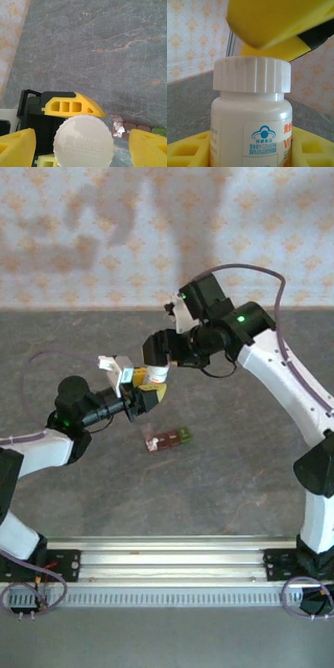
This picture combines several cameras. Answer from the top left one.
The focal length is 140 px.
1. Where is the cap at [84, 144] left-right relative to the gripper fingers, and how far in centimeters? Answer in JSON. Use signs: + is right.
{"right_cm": 0.1}
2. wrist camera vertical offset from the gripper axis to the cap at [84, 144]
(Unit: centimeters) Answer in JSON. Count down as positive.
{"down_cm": 0.4}
